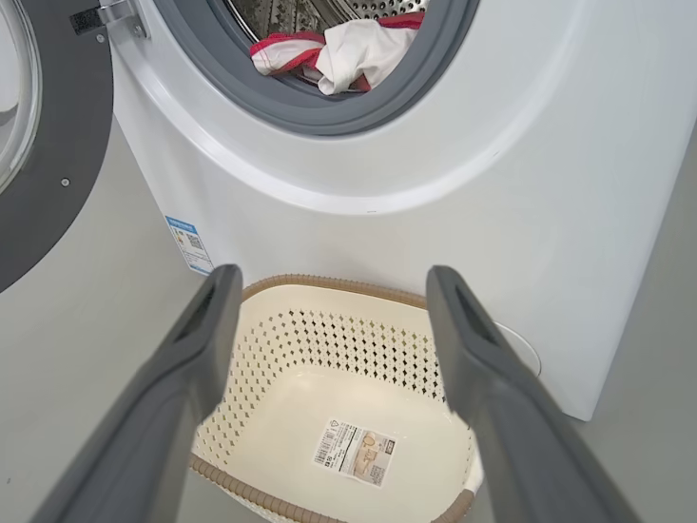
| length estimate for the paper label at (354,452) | 8.3 cm |
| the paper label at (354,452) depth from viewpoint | 52.7 cm |
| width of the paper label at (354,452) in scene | 5.3 cm |
